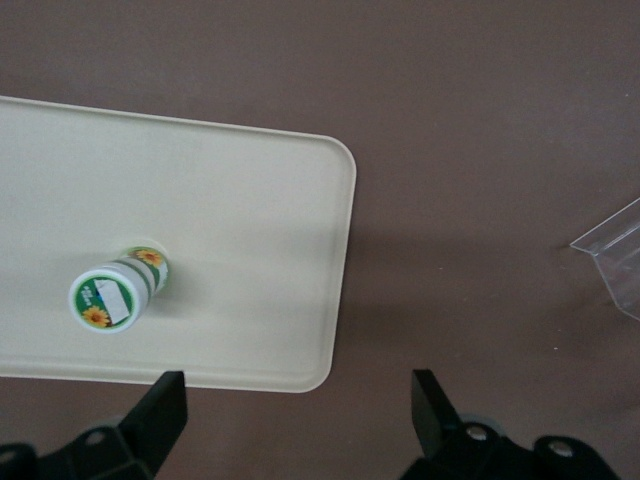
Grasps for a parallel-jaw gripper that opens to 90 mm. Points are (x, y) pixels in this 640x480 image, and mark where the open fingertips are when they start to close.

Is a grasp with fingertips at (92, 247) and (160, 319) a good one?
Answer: Yes

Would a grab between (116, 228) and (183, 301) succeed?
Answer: No

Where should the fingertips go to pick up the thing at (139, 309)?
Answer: [[89, 254], [152, 320]]

